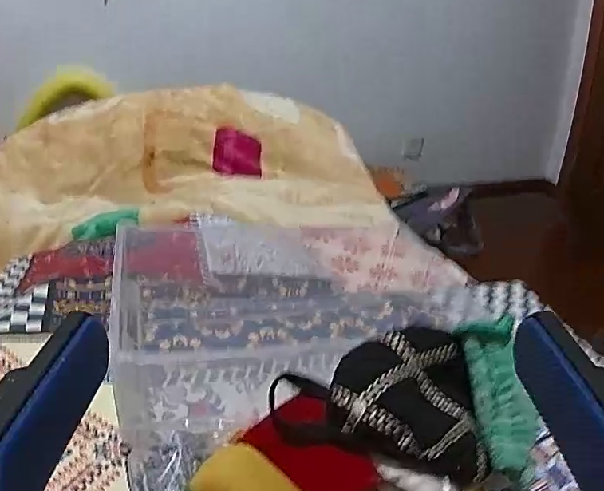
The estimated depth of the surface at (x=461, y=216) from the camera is 1.63m.
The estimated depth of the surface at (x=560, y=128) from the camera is 2.11m.
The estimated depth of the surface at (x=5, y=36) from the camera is 1.20m.
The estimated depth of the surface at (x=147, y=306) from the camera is 0.40m.
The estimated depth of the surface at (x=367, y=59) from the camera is 1.64m.
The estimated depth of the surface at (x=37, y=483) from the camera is 0.08m.
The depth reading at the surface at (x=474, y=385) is 0.27m.
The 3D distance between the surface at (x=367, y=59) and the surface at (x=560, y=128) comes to 1.14m.
